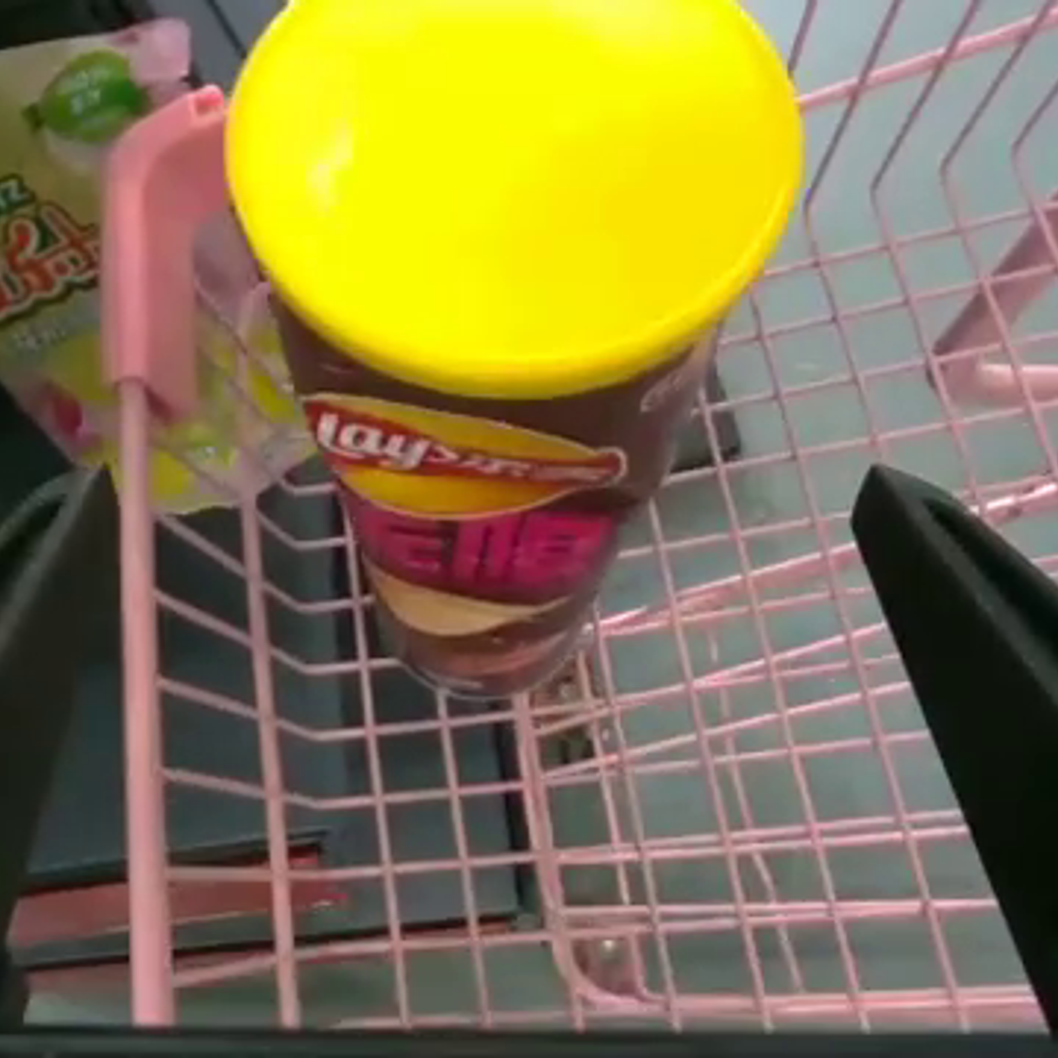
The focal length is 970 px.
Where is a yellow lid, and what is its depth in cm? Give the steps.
Position in the image: (518, 160)
Endpoints: (236, 199), (792, 199)
Size in pixels = 792 − 236 = 556 px
Real size ≈ 6.5 cm
Depth = focal length × real size ÷ size in pixels = 970 × 6.5 ÷ 556 = 11.3 cm
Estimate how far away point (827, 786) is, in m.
0.782
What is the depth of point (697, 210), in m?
0.111
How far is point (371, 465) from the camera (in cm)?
14.2
